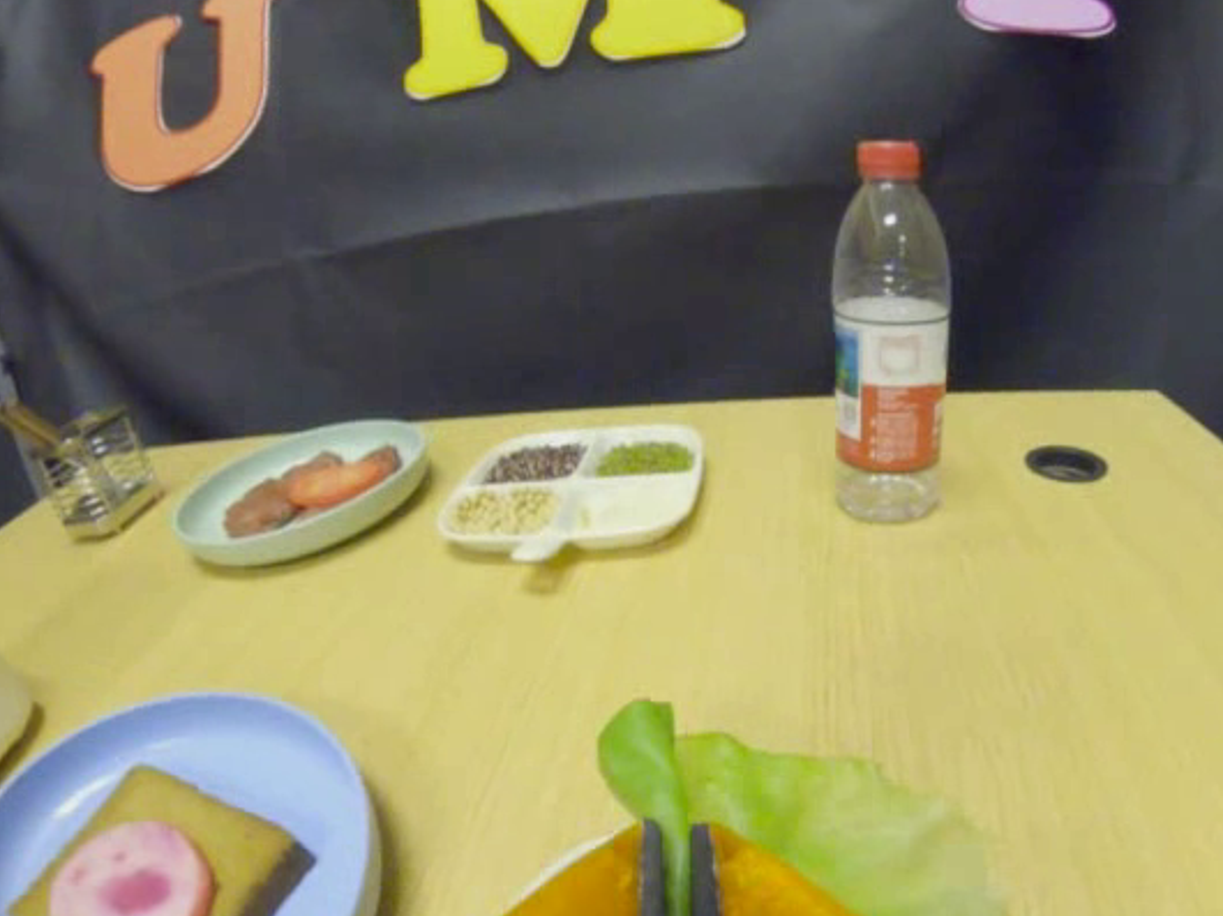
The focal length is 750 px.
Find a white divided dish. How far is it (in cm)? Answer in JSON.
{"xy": [573, 490], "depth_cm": 48.4}
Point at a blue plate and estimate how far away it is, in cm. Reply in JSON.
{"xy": [296, 764], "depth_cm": 25.4}
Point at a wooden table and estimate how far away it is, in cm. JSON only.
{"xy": [1173, 707], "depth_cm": 24.9}
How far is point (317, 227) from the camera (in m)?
0.689
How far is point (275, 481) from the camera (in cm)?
53.8
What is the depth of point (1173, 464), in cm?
45.3
